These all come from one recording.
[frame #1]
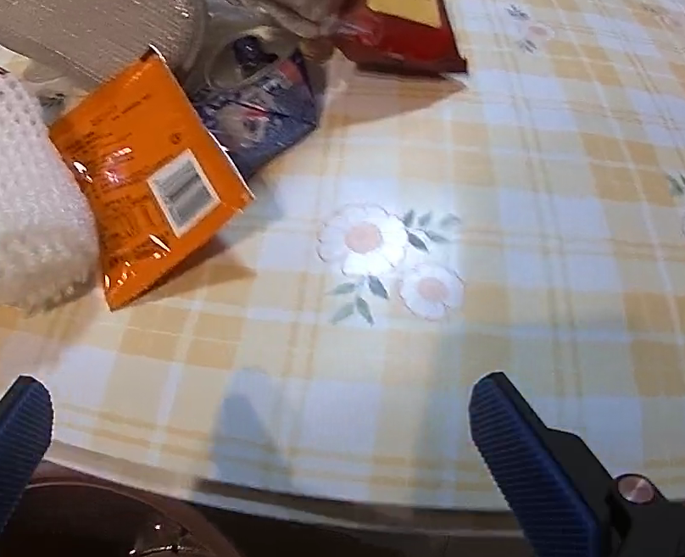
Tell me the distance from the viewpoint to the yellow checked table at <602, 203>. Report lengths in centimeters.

about 23.5 cm

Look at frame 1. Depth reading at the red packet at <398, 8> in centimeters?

about 26.5 cm

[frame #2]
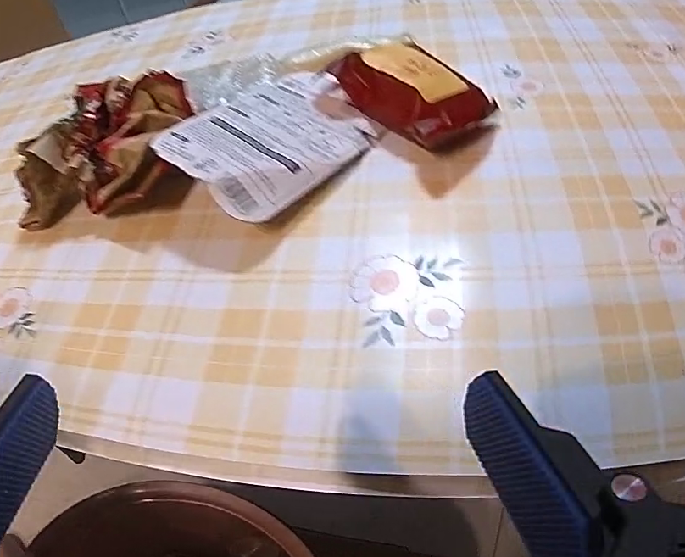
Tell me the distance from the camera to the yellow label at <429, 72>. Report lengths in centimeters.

about 35.3 cm

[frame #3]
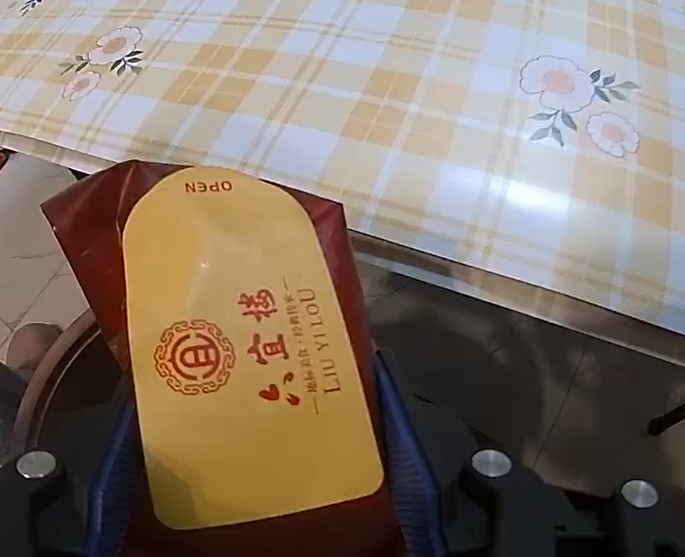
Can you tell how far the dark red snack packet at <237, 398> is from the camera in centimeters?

about 9.6 cm

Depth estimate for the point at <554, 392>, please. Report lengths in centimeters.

about 64.0 cm

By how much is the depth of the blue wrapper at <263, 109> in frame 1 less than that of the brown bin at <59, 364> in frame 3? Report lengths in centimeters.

5.9 cm

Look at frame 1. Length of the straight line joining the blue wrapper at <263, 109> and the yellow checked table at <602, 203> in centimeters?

about 17.7 cm

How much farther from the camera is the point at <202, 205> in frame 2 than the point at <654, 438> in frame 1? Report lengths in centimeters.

18.8 cm

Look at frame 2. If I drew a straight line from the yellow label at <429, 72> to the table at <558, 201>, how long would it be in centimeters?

about 13.0 cm

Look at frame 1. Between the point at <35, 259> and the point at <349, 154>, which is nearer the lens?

the point at <35, 259>

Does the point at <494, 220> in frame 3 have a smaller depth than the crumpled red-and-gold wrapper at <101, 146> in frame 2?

yes

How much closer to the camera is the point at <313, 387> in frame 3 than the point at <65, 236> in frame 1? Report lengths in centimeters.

8.2 cm

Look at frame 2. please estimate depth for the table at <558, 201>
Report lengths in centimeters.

about 31.2 cm

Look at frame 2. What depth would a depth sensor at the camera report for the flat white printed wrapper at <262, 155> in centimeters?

about 33.5 cm

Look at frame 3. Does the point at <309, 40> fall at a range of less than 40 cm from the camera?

yes

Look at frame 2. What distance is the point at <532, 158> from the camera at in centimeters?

about 34.1 cm

